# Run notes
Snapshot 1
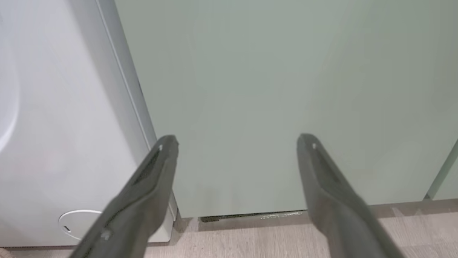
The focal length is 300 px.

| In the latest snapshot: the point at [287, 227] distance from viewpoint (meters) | 0.60 |
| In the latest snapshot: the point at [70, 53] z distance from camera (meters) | 0.29 |
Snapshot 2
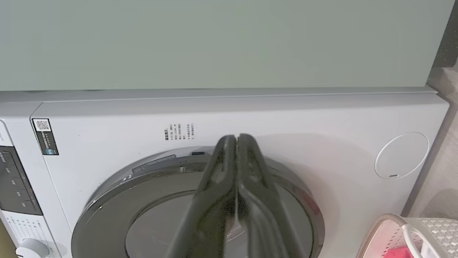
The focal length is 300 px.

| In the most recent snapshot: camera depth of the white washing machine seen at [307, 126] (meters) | 0.52 |
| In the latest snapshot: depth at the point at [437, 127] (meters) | 0.56 |
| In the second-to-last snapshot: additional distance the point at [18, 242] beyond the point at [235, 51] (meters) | 0.24 |
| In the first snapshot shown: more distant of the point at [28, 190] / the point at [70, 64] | point at [28, 190] |
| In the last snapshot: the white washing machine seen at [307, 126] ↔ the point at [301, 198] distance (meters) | 0.13 |
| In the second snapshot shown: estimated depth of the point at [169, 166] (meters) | 0.49 |
